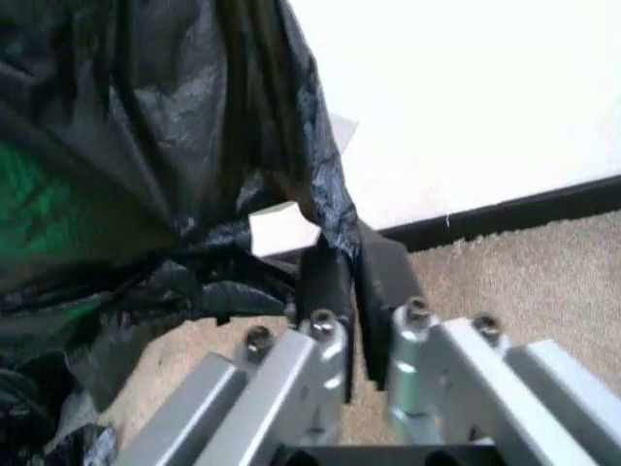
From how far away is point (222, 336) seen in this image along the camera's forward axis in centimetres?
68.9

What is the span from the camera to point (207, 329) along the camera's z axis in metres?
0.733

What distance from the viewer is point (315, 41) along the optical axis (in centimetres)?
43.9

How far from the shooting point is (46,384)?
0.687 m

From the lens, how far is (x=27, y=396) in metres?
0.658

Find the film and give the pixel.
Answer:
(146, 146)
